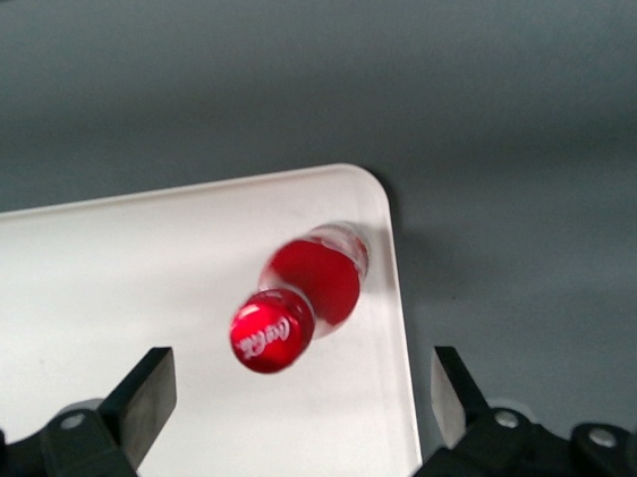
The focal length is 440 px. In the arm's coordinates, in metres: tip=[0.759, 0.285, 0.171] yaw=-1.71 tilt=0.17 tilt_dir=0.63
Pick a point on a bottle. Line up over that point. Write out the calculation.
Bottle: pixel (304, 298)
Spot straight below the gripper: (302, 348)
Error right in the picture: about -0.002 m
Error up in the picture: about 0.016 m
Picture right, in the arm's axes = (cos(yaw), sin(yaw)) = (cos(-1.71), sin(-1.71)) = (-0.139, -0.990)
Picture up, in the arm's axes = (-sin(yaw), cos(yaw)) = (0.990, -0.139)
Move = error right * picture right + error up * picture up = -0.002 * (-0.139, -0.990) + 0.016 * (0.990, -0.139) = (0.016, 0.000) m
New position = tip + move = (0.759, 0.285) + (0.016, 0.000) = (0.775, 0.285) m
Distance to move = sqrt(0.016^2 + 0.000^2) = 0.016 m
Lined up before moving (within 0.02 m)? 0.016 < 0.02, so yes
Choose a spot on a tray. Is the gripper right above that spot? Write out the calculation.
Tray: pixel (69, 289)
Spot straight below the gripper: (302, 348)
Error right in the picture: about -0.229 m
Error up in the picture: about -0.013 m (measured parallel to the ground, though from here the point appears above the landing spot)
Picture right, in the arm's axes = (cos(yaw), sin(yaw)) = (cos(-1.71), sin(-1.71)) = (-0.139, -0.990)
Picture up, in the arm's axes = (-sin(yaw), cos(yaw)) = (0.990, -0.139)
Move = error right * picture right + error up * picture up = -0.229 * (-0.139, -0.990) + (-0.013) * (0.990, -0.139) = (0.019, 0.229) m
New position = tip + move = (0.759, 0.285) + (0.019, 0.229) = (0.778, 0.514) m
Distance to move = sqrt(0.019^2 + 0.229^2) = 0.230 m
Lined up (within 0.02 m)? 0.230 >= 0.02, so no
